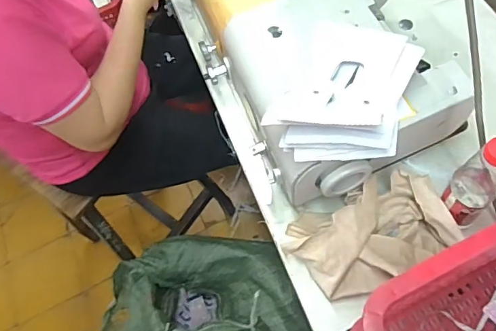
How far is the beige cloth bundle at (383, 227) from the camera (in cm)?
62.5
